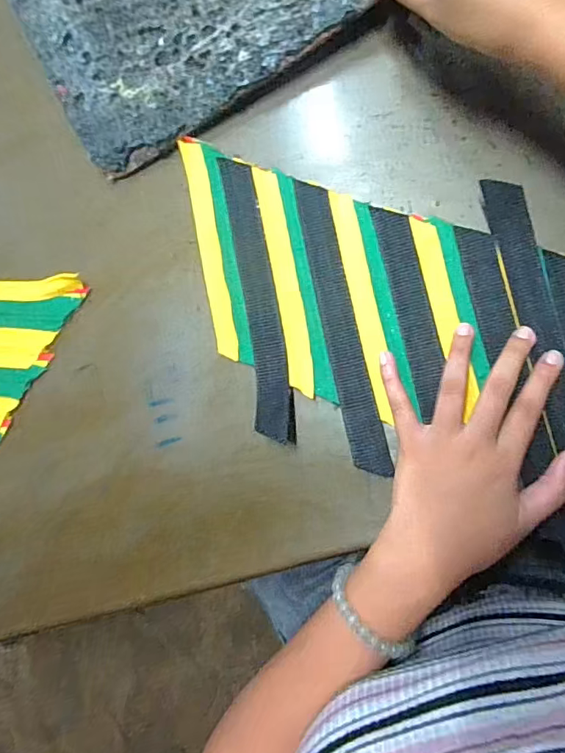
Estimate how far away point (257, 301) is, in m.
0.33
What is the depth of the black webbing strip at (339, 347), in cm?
33.9
